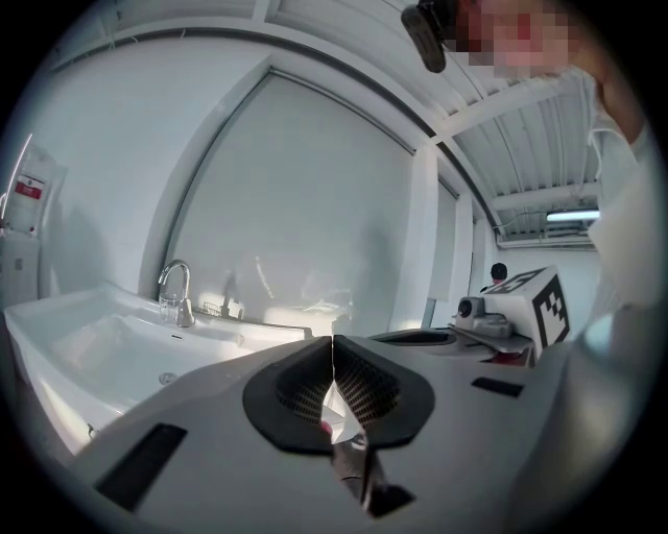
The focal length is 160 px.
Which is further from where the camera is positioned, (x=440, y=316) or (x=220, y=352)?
(x=440, y=316)

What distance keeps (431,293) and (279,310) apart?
4.757 feet

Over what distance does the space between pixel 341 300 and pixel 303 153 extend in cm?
93.3

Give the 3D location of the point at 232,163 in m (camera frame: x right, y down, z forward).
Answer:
(-0.520, -0.527, 0.645)

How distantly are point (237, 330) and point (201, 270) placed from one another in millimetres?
335

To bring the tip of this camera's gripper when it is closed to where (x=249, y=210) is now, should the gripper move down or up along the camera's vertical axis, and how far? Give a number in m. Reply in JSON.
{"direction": "up", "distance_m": 0.328}

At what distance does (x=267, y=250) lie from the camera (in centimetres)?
75.7

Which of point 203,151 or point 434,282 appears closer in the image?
point 203,151

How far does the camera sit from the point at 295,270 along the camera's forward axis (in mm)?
827

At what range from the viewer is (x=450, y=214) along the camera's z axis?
1650mm

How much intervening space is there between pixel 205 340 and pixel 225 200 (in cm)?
62.4

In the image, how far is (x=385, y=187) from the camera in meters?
1.123

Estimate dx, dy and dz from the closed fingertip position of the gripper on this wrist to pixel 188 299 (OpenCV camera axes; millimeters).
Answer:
(-502, 66, 308)

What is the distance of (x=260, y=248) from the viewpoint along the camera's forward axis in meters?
0.739

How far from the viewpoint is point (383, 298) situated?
1.133 m

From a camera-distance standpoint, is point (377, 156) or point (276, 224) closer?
point (276, 224)

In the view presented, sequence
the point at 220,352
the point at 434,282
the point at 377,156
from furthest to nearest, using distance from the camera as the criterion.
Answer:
the point at 434,282 > the point at 377,156 > the point at 220,352

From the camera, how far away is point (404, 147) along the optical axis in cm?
125.0

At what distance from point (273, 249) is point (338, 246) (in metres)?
0.378

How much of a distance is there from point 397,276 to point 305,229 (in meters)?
0.803

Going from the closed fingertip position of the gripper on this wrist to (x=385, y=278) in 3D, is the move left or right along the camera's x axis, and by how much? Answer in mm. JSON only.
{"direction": "right", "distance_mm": 383}

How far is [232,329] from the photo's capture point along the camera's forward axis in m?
0.538

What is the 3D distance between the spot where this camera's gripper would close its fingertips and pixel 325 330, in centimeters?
87.7

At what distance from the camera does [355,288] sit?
3.308 ft

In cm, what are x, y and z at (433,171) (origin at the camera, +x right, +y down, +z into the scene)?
(96.3, -89.9, 122.6)

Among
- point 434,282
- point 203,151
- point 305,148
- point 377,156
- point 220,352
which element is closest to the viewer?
point 220,352

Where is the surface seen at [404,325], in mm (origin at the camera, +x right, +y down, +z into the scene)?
(547, 470, 1104)
